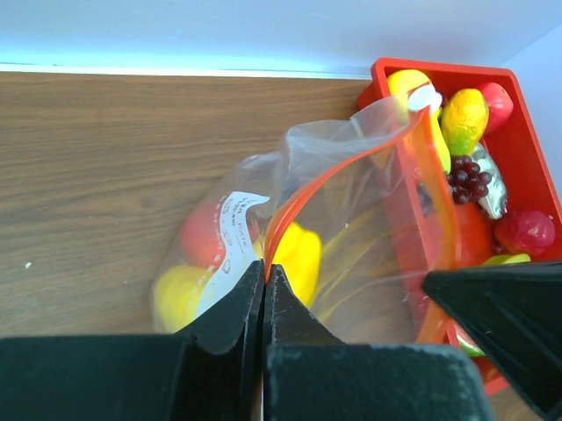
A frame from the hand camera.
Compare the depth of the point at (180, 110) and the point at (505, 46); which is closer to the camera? point at (180, 110)
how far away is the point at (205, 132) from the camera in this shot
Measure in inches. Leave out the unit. 16.5
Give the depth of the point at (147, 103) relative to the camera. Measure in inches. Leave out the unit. 15.8
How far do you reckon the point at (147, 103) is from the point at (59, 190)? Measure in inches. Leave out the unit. 5.4
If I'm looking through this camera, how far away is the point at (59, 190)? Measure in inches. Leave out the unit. 13.6
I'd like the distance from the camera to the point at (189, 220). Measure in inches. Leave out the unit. 14.9
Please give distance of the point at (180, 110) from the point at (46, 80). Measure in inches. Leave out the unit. 5.5
